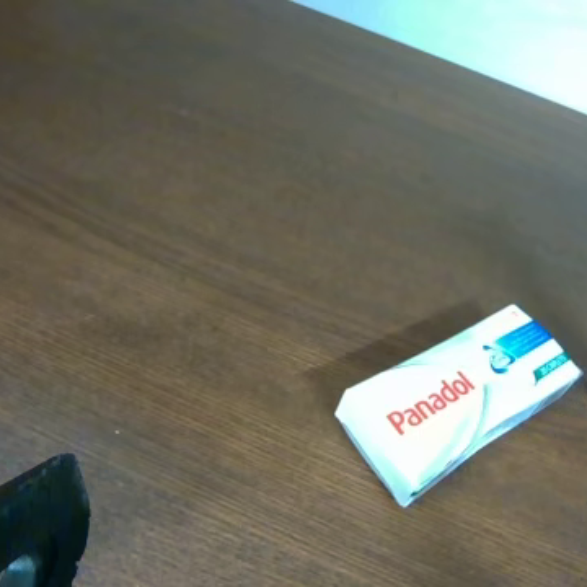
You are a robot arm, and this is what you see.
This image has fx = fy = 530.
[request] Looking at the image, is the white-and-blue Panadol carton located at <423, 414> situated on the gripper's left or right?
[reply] right
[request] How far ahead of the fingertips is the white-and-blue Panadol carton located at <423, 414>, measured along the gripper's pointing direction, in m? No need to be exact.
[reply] 0.11 m
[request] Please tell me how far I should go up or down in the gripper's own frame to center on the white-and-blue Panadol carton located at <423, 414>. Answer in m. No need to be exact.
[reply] down 0.08 m
